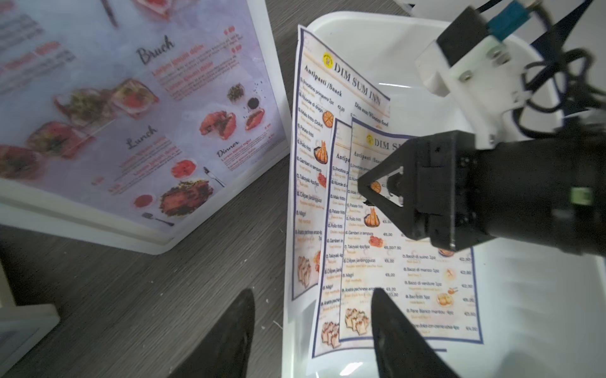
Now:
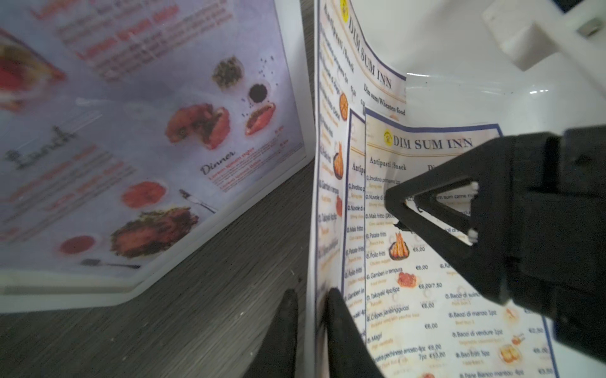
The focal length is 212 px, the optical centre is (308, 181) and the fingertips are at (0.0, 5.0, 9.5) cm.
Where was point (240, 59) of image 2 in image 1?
[242, 84]
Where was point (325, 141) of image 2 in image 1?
[303, 138]
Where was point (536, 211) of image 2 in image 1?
[423, 178]
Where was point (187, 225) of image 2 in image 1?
[206, 195]
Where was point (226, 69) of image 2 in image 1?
[235, 90]
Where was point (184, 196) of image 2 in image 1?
[206, 171]
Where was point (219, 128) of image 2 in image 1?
[229, 126]
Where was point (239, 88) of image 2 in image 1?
[241, 101]
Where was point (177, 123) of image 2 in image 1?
[206, 123]
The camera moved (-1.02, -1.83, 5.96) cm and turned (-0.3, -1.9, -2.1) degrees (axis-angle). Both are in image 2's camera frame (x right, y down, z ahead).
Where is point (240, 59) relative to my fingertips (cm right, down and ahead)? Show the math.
Match in image 1: (242, 84)
Lens distortion: small, but non-square pixels can throw off triangulation
Depth by eye ≈ 8.2 cm
Right of the camera ≈ -2.6 cm
Down from the camera ≈ -4.4 cm
Offset = (right, down, depth) − fingertips = (-2.6, -4.4, 8.2) − (0.0, 5.0, 9.5) = (-2.6, -9.4, -1.3) cm
Between the fingers? no
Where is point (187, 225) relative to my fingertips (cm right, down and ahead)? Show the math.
Match in image 1: (206, 195)
Lens distortion: small
With the camera's turn undone = (206, 195) rotated by (0.3, 1.9, 2.1) degrees = (214, 190)
Disparity in y = 190 − 225 = -35 px
Pixels from centre = 190 − 181 = 9 px
Depth = (focal length × move down − pixels from centre × move ahead) ÷ disparity = (212 × (-1.83) − 9 × 5.96) ÷ (-35) = (-387.96 − 53.64) ÷ (-35) = -441.6 ÷ (-35) = 12.6 cm
Right of the camera = (x − centre x) × depth ÷ focal length = (187 − 308) × 12.6 ÷ 212 = -7.2 cm
Down from the camera = (y − centre y) × depth ÷ focal length = (225 − 181) × 12.6 ÷ 212 = 2.6 cm
Offset = (right, down, depth) − fingertips = (-7.2, 2.6, 12.6) − (0.0, 5.0, 9.5) = (-7.2, -2.4, 3.1) cm
Between the fingers? no
